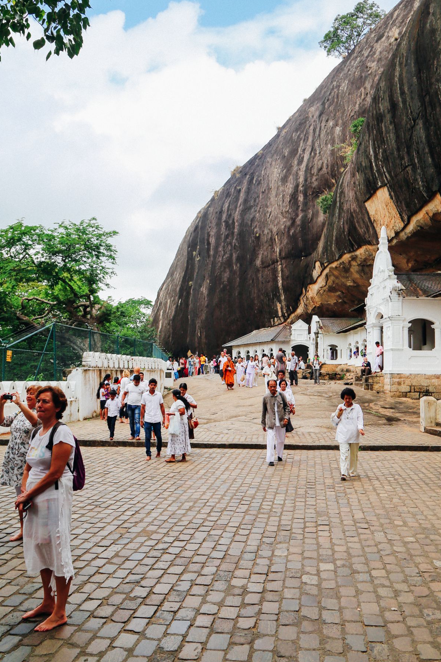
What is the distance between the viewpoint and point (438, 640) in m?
3.29

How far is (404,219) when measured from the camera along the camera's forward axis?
22838 millimetres

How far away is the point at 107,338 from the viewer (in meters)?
20.2

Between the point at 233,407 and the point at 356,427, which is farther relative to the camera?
the point at 233,407

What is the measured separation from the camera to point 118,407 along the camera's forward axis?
12.2m

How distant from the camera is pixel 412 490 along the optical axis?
24.1 feet

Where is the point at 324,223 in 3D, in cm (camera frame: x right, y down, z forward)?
(755, -780, 3808)

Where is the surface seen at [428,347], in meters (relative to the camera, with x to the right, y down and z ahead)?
(10.88, 0.87, 27.29)

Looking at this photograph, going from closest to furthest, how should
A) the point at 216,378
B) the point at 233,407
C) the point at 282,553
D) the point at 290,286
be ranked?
the point at 282,553, the point at 233,407, the point at 216,378, the point at 290,286

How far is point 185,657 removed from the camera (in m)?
3.15

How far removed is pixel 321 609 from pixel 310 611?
0.27ft

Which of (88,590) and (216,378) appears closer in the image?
(88,590)

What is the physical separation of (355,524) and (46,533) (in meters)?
3.55

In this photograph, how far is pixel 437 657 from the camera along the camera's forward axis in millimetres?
3102

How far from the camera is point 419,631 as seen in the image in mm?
3410

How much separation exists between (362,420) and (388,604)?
4492mm

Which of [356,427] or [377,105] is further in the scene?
[377,105]

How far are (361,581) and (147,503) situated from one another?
3.18 m

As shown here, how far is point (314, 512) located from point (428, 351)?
17743 millimetres

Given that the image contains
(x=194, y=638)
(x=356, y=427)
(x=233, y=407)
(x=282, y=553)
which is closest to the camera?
(x=194, y=638)

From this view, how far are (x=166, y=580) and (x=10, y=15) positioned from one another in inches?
221

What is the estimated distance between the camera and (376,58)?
113 ft

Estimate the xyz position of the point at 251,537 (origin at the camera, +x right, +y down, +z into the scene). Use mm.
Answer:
(314, 2074, 5300)
